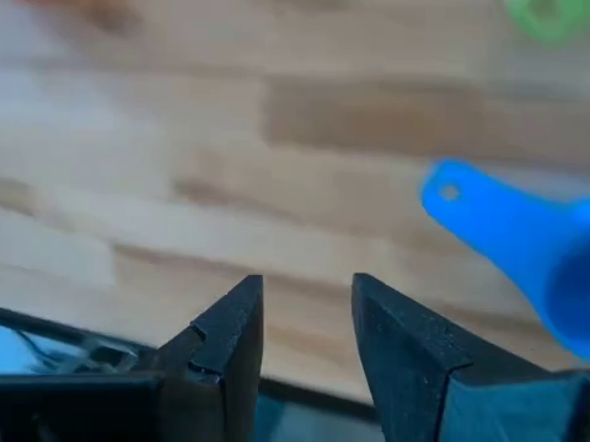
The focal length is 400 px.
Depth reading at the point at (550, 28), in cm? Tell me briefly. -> The depth is 18.2 cm.
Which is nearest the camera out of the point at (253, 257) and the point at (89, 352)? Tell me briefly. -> That would be the point at (253, 257).
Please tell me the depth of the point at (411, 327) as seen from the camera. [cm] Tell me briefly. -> Its depth is about 7.4 cm.
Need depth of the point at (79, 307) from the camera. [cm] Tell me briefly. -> Depth: 33.9 cm.
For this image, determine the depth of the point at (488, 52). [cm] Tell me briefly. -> Maybe 20.4 cm.
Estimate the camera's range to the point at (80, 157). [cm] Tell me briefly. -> Maybe 28.3 cm.
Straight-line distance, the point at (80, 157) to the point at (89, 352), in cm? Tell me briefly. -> About 16.3 cm, straight-line.
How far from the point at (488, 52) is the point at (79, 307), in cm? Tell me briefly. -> About 35.6 cm apart.
